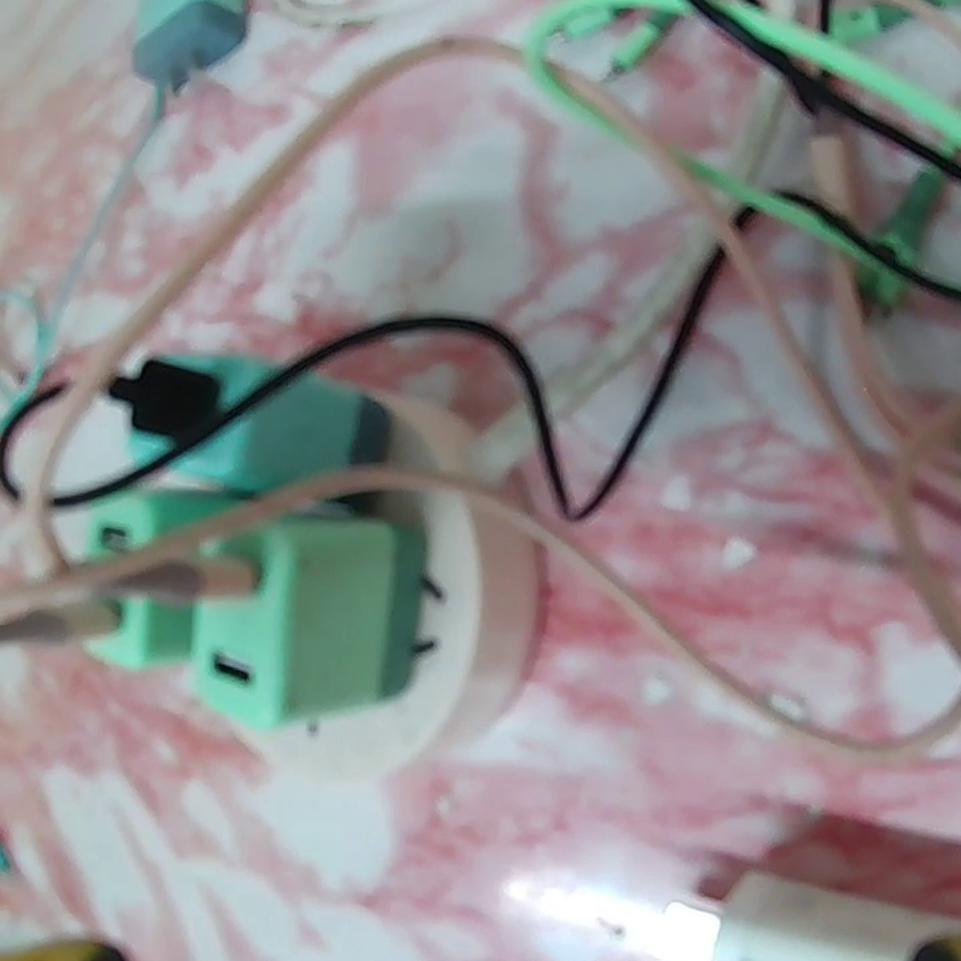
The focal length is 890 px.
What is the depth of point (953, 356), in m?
0.165
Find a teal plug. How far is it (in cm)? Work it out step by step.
Location: (324, 640)
Opposite edges: (297, 721), (318, 516)
Apparent size = √((318 - 297)² + (721 - 516)²) = 206 px
Physical size ≈ 4.0 cm
Distance from the camera = focal length · physical size / apparent size = 890 · 4.0 / 206 = 17.3 cm
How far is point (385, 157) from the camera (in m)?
0.237
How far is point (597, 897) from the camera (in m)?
0.212
